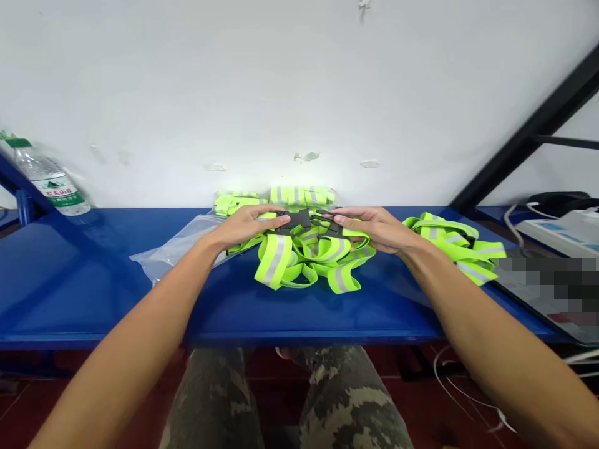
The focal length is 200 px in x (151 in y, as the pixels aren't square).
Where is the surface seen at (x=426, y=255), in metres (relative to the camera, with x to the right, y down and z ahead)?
(0.159, 0.054, 0.294)

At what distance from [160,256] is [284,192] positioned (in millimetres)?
309

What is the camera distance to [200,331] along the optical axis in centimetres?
26.6

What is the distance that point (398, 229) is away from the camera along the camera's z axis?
29.2 cm

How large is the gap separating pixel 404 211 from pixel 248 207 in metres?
0.546

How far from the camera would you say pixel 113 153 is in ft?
1.213

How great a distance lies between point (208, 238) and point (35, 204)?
0.580 metres

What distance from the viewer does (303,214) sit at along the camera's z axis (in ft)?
1.025

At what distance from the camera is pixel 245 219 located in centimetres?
27.8

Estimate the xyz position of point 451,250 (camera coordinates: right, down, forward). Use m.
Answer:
(0.242, 0.057, 0.380)

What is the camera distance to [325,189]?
47.6 centimetres

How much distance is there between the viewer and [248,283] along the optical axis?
0.341 meters

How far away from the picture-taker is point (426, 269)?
294 millimetres

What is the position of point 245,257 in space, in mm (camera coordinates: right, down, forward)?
(-108, 86, 372)

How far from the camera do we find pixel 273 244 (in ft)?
0.903
